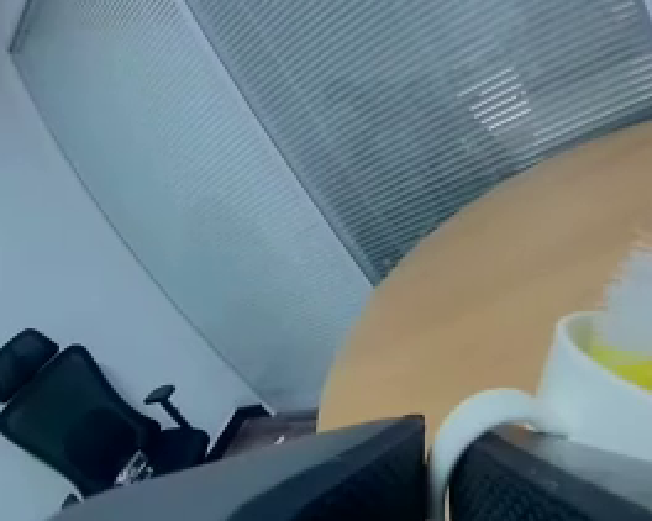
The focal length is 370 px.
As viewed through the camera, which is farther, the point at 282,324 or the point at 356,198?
the point at 282,324

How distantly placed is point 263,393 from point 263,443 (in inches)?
10.30

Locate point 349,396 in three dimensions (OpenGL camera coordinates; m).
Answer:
(0.029, -0.201, -0.541)

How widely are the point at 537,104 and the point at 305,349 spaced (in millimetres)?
1317

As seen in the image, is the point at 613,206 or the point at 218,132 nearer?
the point at 613,206

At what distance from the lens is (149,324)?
1.932 meters

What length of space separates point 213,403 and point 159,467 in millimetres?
677

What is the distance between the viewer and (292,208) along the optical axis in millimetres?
1262

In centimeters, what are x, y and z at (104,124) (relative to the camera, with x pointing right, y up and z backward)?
(-93.2, 53.6, -146.2)

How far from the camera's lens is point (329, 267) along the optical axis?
4.378 feet

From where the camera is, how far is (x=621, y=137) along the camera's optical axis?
641 millimetres

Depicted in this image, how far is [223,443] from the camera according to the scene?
209.1cm

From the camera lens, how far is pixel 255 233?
1396mm

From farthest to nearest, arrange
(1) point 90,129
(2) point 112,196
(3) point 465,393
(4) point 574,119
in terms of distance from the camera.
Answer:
(2) point 112,196
(1) point 90,129
(4) point 574,119
(3) point 465,393

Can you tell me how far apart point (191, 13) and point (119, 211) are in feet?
3.234

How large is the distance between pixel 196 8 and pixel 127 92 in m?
0.462

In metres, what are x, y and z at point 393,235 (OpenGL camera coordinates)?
(0.214, 0.079, -1.180)

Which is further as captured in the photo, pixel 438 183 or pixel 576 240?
pixel 438 183

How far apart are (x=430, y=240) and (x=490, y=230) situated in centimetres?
17.9

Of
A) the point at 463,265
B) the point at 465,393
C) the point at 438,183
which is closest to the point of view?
the point at 465,393

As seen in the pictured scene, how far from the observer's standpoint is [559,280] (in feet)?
1.431

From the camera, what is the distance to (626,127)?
0.693 meters

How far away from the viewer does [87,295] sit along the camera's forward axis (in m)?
1.773
